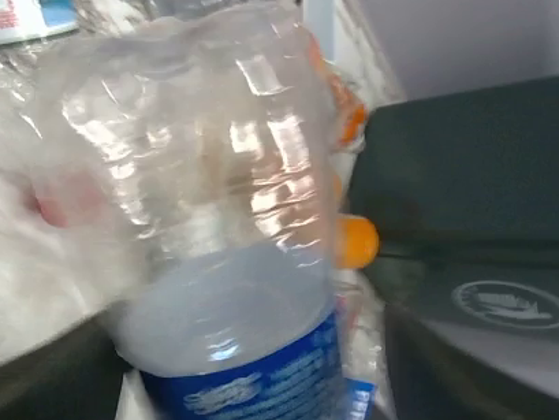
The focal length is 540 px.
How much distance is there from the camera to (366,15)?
74.6 centimetres

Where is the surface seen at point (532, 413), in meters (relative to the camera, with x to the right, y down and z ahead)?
(0.035, 0.028, 0.072)

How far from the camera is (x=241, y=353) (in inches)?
4.72

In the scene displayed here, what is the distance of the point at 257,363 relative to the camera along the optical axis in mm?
120

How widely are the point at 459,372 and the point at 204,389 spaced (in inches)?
2.29

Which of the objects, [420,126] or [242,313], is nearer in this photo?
[242,313]

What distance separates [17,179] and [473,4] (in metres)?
0.598

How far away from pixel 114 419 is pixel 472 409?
0.302 feet

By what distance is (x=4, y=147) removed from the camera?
306mm

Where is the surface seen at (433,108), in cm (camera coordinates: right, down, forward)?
(19.6, -12.8, 69.0)

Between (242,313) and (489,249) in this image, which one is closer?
(242,313)

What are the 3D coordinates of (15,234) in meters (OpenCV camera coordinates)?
(-0.154, 0.015, 0.312)

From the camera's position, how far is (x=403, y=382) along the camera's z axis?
0.399 feet

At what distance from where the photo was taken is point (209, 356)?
12.0 centimetres

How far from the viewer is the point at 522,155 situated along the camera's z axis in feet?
1.913

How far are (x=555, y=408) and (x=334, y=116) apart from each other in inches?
19.65

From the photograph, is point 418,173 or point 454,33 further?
point 454,33

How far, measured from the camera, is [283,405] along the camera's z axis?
123 millimetres

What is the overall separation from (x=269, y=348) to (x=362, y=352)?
65.5cm

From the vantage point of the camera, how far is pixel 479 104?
2.149 feet

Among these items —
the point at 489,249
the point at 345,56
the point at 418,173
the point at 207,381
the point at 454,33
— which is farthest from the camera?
the point at 454,33

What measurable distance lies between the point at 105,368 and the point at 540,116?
594mm

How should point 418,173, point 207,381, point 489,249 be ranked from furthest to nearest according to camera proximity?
point 418,173 > point 489,249 > point 207,381
